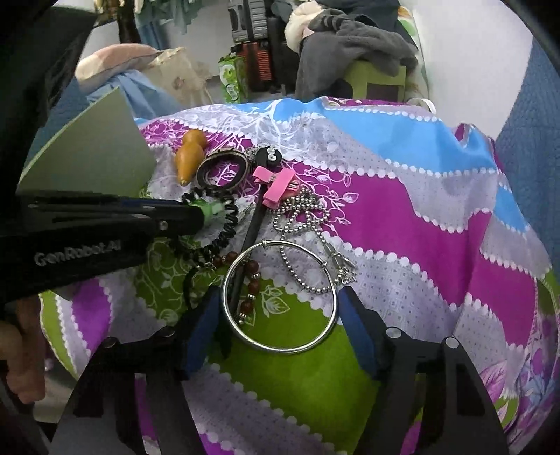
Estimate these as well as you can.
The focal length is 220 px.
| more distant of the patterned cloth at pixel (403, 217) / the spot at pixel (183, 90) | spot at pixel (183, 90) |
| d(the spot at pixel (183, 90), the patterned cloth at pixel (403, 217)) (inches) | 30.9 |
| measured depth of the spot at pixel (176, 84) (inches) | 21.2 |
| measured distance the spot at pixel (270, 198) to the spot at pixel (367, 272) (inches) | 3.2 |
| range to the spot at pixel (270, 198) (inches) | 5.7 |
